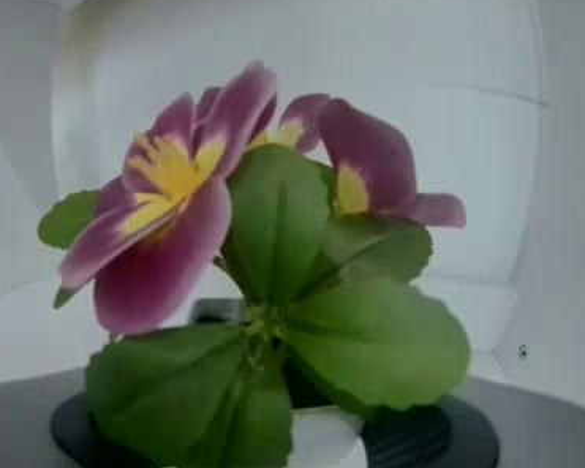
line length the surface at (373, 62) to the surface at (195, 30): 24 cm
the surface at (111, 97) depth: 33 cm
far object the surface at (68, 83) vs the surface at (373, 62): the surface at (68, 83)
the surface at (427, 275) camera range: 25 cm
